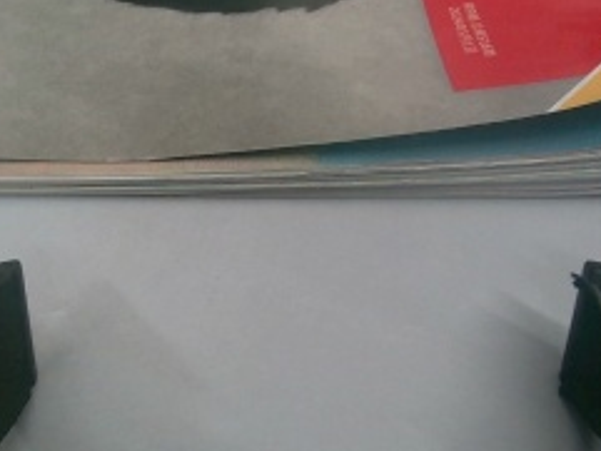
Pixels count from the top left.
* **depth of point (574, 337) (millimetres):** 84
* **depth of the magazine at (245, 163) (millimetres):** 109
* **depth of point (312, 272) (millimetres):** 104
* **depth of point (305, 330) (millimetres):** 98
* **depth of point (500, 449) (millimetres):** 92
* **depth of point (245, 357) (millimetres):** 93
